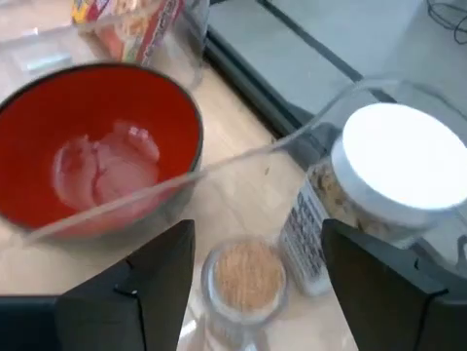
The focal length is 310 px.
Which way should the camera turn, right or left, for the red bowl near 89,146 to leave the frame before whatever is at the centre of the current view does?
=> right
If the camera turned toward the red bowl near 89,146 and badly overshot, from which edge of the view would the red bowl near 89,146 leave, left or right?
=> right
